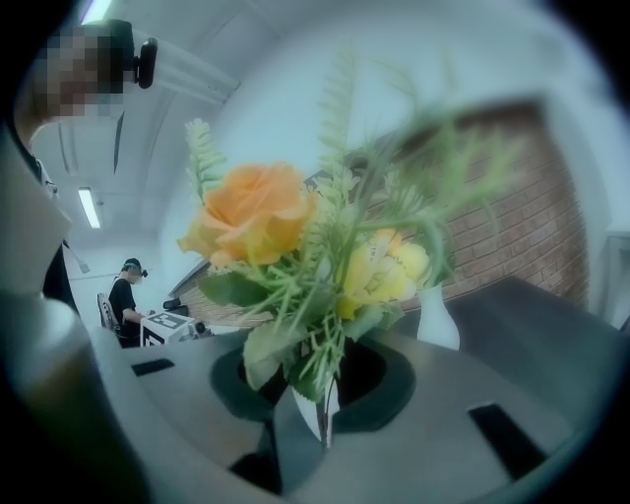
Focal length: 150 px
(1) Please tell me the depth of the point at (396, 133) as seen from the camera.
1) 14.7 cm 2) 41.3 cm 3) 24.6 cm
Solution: 2
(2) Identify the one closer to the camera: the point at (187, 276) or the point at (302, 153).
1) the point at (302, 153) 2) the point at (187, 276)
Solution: 1
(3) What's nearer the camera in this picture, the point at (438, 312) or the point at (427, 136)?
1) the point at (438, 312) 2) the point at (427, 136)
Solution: 1
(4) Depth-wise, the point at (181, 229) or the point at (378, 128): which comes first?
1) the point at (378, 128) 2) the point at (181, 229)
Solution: 1
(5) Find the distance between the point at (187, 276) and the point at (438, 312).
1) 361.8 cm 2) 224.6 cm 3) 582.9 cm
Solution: 2
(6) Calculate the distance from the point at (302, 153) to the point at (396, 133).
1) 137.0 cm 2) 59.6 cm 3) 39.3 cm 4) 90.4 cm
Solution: 3
